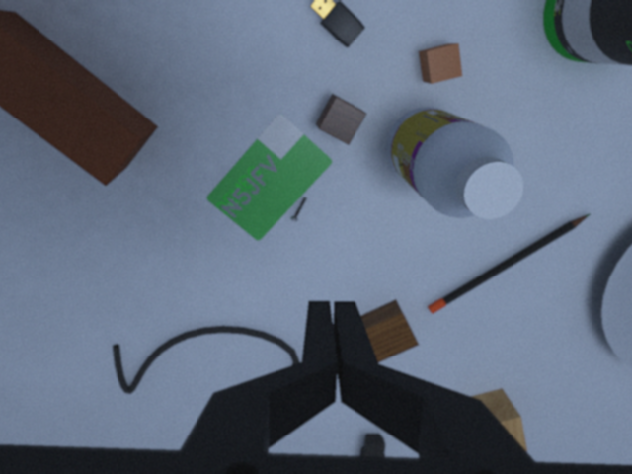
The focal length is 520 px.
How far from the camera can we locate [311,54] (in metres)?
0.364

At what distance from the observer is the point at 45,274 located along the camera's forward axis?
403 mm

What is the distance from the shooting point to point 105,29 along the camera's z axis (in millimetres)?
346

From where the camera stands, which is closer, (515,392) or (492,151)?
(492,151)

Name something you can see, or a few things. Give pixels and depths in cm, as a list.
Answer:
- card (270, 178): 39.1 cm
- cube (440, 63): 35.3 cm
- bottle (454, 164): 28.7 cm
- USB stick (339, 21): 34.9 cm
- block (340, 118): 35.7 cm
- bolt (298, 210): 39.9 cm

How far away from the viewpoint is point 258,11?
0.351 metres

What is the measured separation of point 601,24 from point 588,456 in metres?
0.397

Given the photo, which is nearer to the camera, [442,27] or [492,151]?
[492,151]

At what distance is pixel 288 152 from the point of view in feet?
1.265

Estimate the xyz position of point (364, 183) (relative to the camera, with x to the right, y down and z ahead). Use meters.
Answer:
(0.037, -0.041, 0.400)

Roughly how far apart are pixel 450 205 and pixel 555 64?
161 millimetres

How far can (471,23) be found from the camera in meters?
0.366

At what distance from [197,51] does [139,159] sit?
8.9cm

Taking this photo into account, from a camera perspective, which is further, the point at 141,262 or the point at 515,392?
the point at 515,392

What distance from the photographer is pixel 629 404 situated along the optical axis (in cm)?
49.4

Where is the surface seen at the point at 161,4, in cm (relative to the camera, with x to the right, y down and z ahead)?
(-10.4, -15.7, 34.4)

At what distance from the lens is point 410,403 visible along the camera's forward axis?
0.333 feet

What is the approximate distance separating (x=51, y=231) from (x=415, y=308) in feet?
0.982
